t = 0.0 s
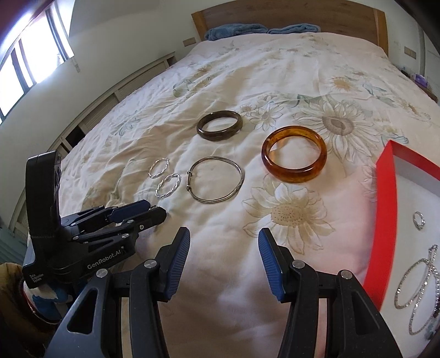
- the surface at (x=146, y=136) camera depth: 26.5 centimeters.
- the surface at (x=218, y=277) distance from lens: 13.1 centimeters.
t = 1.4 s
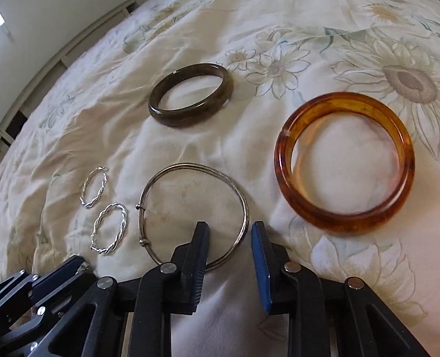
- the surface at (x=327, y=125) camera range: 10.0 centimeters.
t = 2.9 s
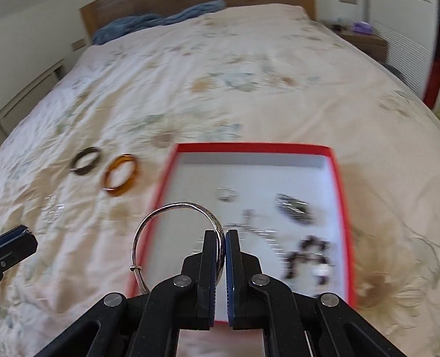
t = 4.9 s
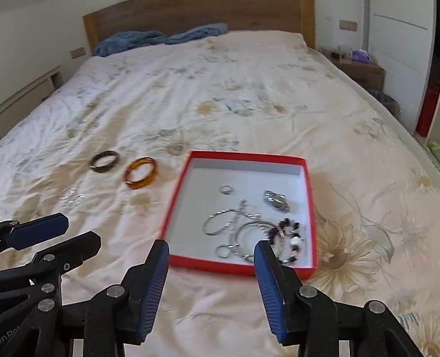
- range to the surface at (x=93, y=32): 154.4 centimeters.
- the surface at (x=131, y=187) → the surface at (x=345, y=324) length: 43.6 centimeters.
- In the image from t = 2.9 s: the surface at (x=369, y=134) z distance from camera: 29.1 centimeters.
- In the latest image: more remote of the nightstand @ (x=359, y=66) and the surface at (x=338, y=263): The nightstand @ (x=359, y=66).
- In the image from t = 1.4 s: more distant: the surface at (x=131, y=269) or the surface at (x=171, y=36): The surface at (x=171, y=36).
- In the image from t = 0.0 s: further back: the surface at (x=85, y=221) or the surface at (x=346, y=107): The surface at (x=346, y=107).
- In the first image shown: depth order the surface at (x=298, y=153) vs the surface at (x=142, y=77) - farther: The surface at (x=142, y=77).
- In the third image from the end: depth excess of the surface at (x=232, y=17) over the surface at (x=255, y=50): 6.7 centimeters.
